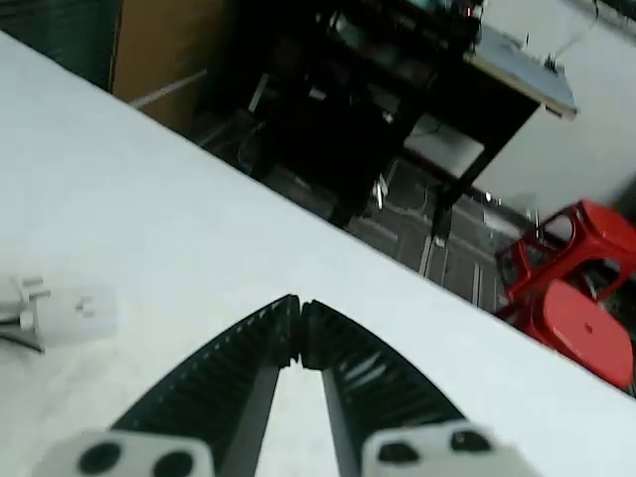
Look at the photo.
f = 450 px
Input: From this vantage point, how far off is the small white connector @ <67, 310>?
Output: I'd estimate 310 mm.
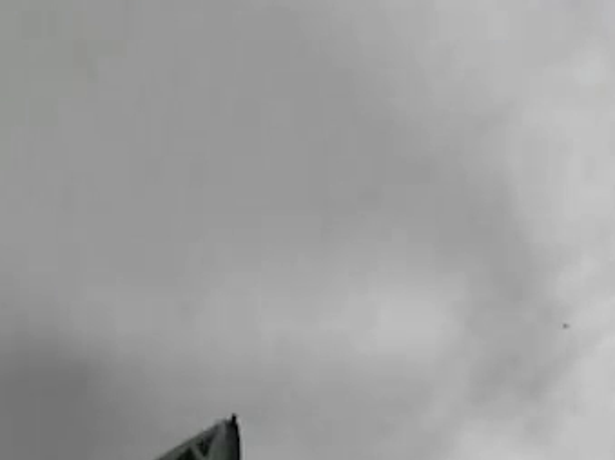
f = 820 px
Input: From this vantage point, how far off is the spot at pixel <472, 151>?
Output: I'd estimate 144 mm.
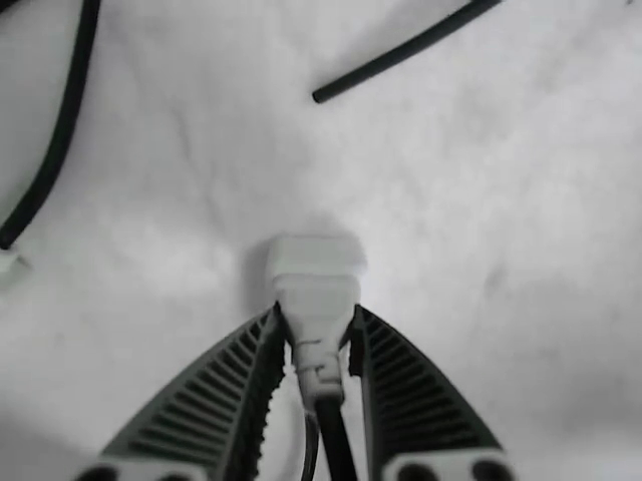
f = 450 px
Input: From this vantage point, how far off is the spot at pixel <377, 134>?
Output: I'd estimate 127 mm.
